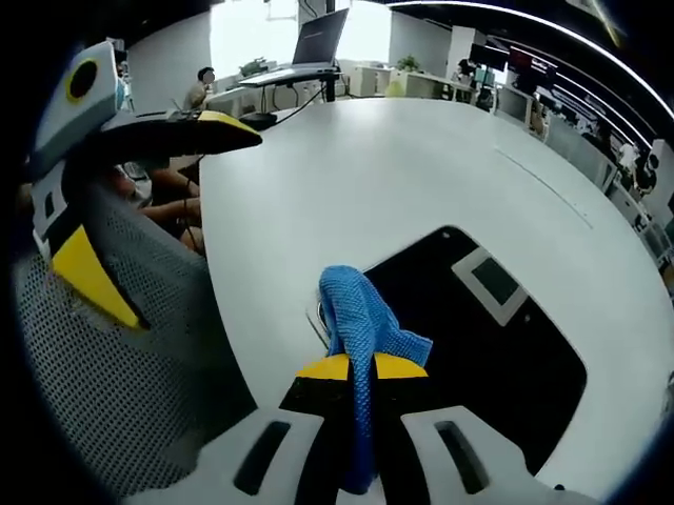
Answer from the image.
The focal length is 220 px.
camera range to the blue cloth at pixel column 361, row 316 - 4 in.
point column 197, row 375 depth estimate - 5 in.
nearest pick (point column 439, row 155, point column 262, row 202) - Point column 262, row 202.
measured distance the blue cloth at pixel column 361, row 316 to point column 197, row 375 - 5 in.
